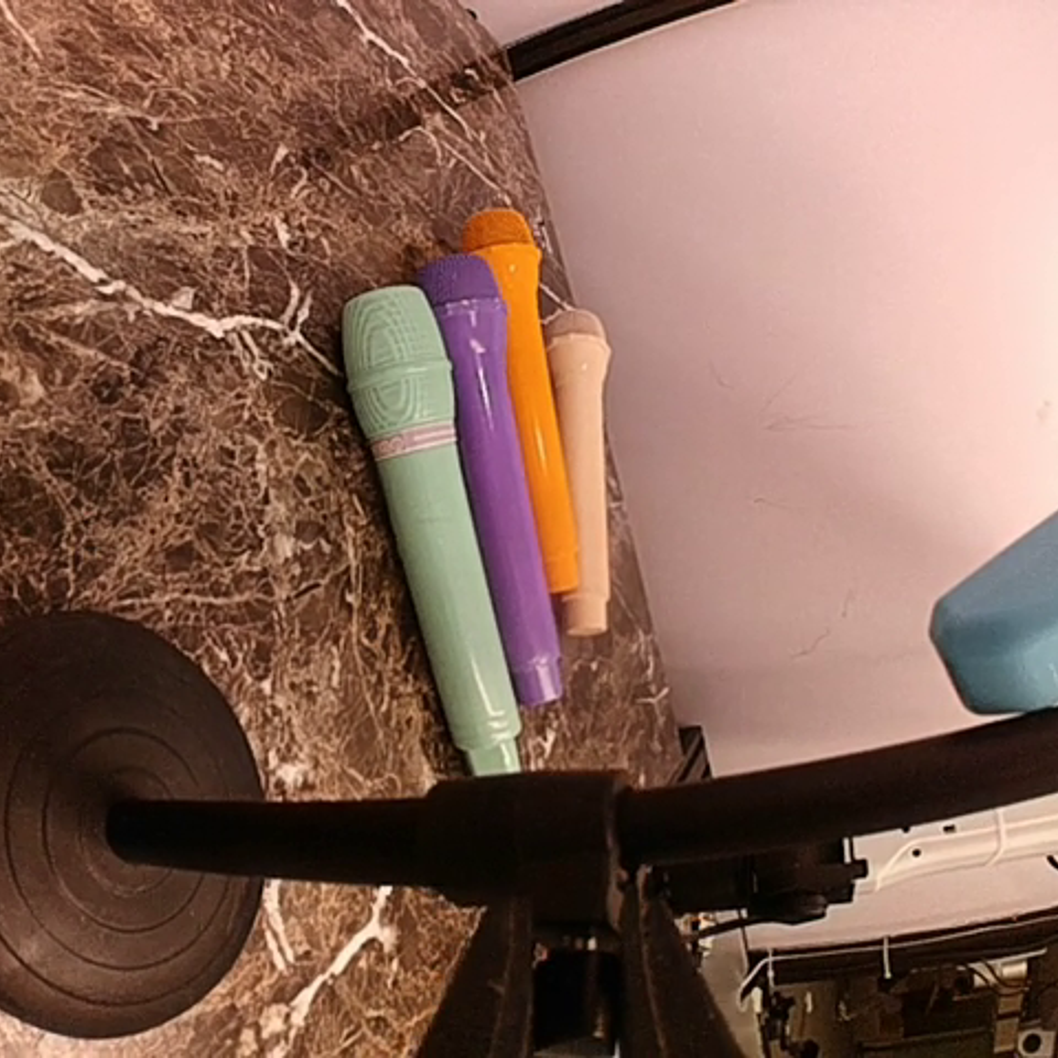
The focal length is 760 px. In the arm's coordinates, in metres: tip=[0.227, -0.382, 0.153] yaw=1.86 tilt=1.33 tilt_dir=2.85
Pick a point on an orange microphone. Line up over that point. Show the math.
Orange microphone: at (497, 232)
Where the gripper would land: (77, 884)
Offset right in the picture ~ 0.136 m
Offset up in the picture ~ 0.367 m
Picture right, in the arm's axes = (cos(yaw), sin(yaw)) = (cos(1.86), sin(1.86)) = (-0.285, 0.958)
Picture up, in the arm's axes = (-sin(yaw), cos(yaw)) = (-0.958, -0.285)
Move = offset right * picture right + offset up * picture up = 0.136 * (-0.285, 0.958) + 0.367 * (-0.958, -0.285) = (-0.390, 0.026) m
New position = tip + move = (0.227, -0.382) + (-0.390, 0.026) = (-0.163, -0.356) m
Distance to move = sqrt((-0.390)**2 + 0.026**2) = 0.391 m
Lined up before the move (within 0.02 m)? 0.391 >= 0.02, so no
